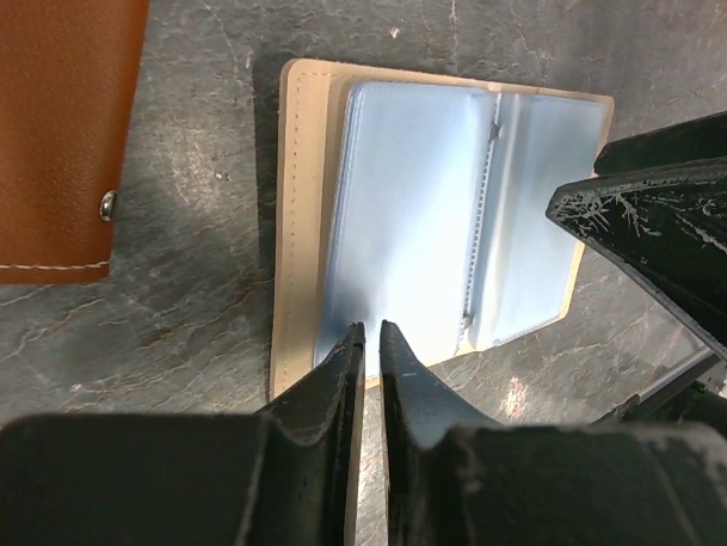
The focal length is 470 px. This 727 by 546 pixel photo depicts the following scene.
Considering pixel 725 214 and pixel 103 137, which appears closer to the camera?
pixel 103 137

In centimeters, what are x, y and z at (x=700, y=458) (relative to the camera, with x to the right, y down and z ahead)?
(2.3, 1.3, 3.1)

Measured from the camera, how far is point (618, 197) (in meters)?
0.14

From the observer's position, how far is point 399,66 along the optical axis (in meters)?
0.13

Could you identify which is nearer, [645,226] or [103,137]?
[103,137]

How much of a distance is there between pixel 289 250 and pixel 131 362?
0.159 ft

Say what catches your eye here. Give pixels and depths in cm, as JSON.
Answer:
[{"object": "brown wallet", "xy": [53, 121], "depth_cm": 8.2}]

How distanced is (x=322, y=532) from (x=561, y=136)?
0.17m

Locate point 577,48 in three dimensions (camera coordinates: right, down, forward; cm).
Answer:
(8.2, -8.7, 17.7)

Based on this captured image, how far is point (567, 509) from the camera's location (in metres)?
0.03

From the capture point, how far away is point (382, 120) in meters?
0.13

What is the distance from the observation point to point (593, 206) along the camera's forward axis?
0.488ft

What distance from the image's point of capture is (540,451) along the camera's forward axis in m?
0.03

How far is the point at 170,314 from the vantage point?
0.391 feet

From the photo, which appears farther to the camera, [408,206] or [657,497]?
[408,206]

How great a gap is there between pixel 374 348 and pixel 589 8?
0.15 m

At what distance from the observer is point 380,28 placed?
0.417 feet

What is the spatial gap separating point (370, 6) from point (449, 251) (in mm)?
78
